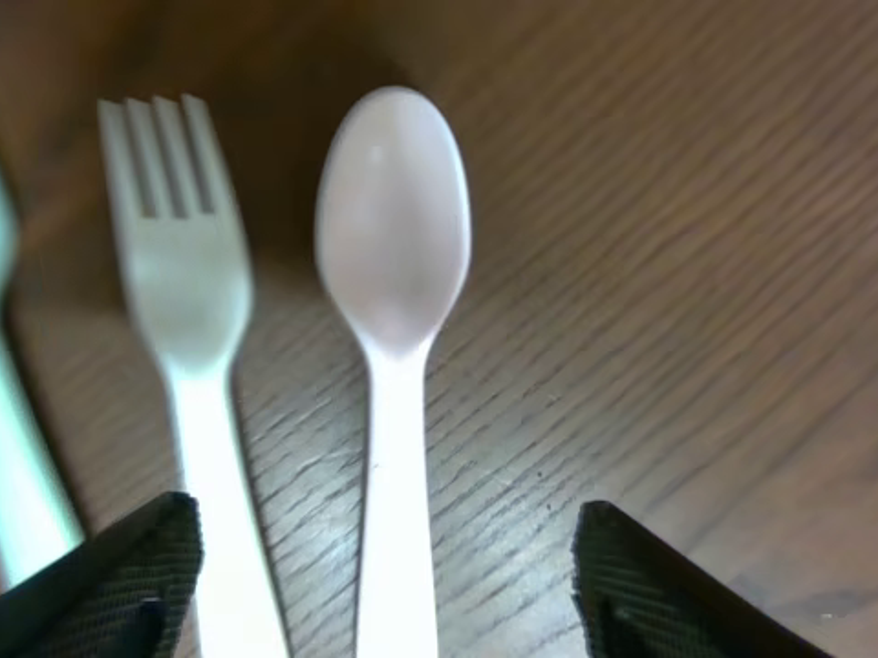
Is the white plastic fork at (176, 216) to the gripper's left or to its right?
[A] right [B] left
B
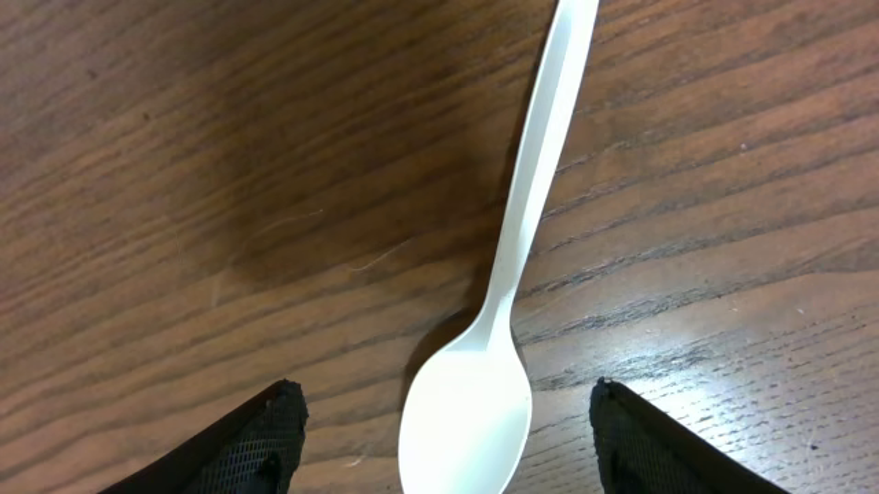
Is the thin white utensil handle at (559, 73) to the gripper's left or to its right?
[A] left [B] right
B
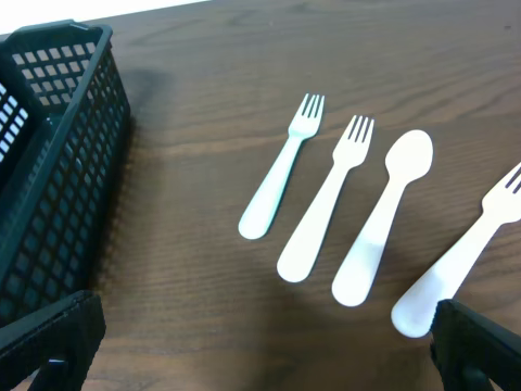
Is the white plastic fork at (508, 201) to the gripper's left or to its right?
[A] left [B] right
B
